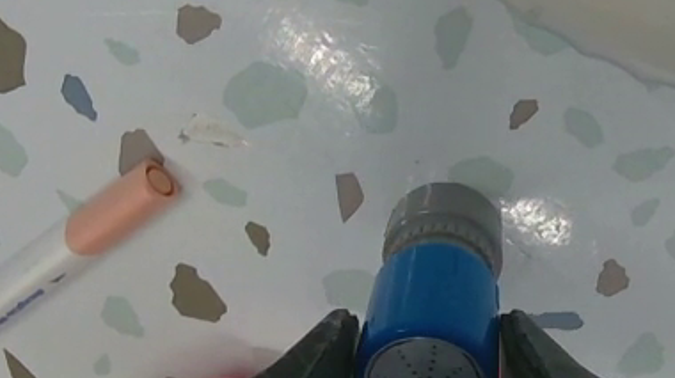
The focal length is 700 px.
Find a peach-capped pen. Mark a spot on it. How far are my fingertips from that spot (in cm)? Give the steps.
Where the fingertips would meet: at (426, 320), depth ≈ 14.9 cm
Peach-capped pen: at (132, 199), depth ≈ 17.4 cm
Forward = object depth - fingertip depth = 17.4 - 14.9 = 2.5 cm
Right of the fingertips ≈ -7.4 cm
Down from the fingertips ≈ -2.7 cm
Total distance = sqrt(forward^2 + right^2 + down^2) = sqrt(2.5^2 + (-7.4)^2 + (-2.7)^2) = 8.3 cm
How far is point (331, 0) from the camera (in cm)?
15.7
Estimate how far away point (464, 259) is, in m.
0.147
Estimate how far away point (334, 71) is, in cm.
16.4
